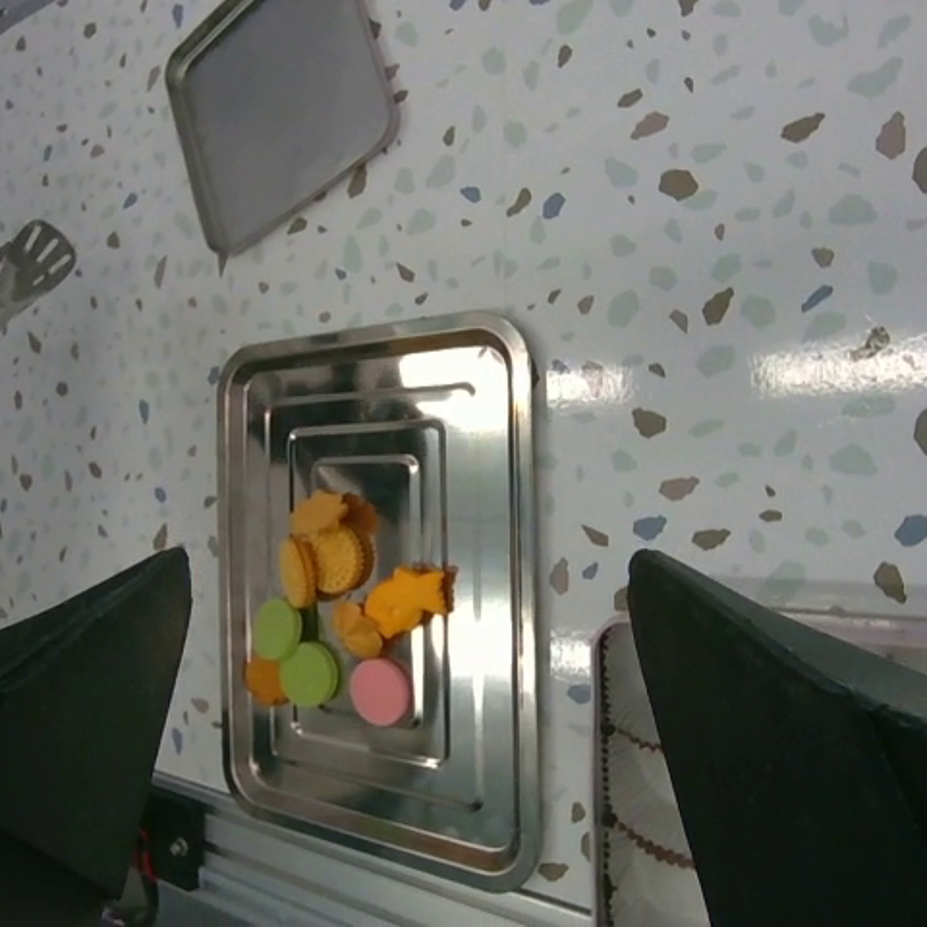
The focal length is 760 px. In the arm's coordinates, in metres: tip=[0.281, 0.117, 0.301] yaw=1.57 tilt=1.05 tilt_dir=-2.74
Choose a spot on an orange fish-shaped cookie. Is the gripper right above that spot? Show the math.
Orange fish-shaped cookie: pixel (402, 599)
Where the gripper would land: (726, 533)
Offset right in the picture: about -0.189 m
Offset up in the picture: about -0.044 m
Picture right, in the arm's axes = (cos(yaw), sin(yaw)) = (cos(1.57), sin(1.57)) = (0.001, 1.000)
Picture up, in the arm's axes = (-sin(yaw), cos(yaw)) = (-1.000, 0.001)
Move = offset right * picture right + offset up * picture up = -0.189 * (0.001, 1.000) + (-0.044) * (-1.000, 0.001) = (0.044, -0.189) m
Goal = tip + move = (0.281, 0.117) + (0.044, -0.189) = (0.325, -0.072) m
Length of the move = sqrt(0.044^2 + (-0.189)^2) = 0.194 m
Lined up (within 0.02 m)? 0.194 >= 0.02, so no
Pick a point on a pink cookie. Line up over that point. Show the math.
Pink cookie: pixel (381, 686)
Where the gripper would land: (726, 533)
Offset right in the picture: about -0.214 m
Offset up in the picture: about -0.103 m
Picture right, in the arm's axes = (cos(yaw), sin(yaw)) = (cos(1.57), sin(1.57)) = (0.001, 1.000)
Picture up, in the arm's axes = (-sin(yaw), cos(yaw)) = (-1.000, 0.001)
Move = offset right * picture right + offset up * picture up = -0.214 * (0.001, 1.000) + (-0.103) * (-1.000, 0.001) = (0.103, -0.214) m
Goal = tip + move = (0.281, 0.117) + (0.103, -0.214) = (0.384, -0.097) m
Length of the move = sqrt(0.103^2 + (-0.214)^2) = 0.237 m
Lined up already (within 0.02 m)? 0.237 >= 0.02, so no
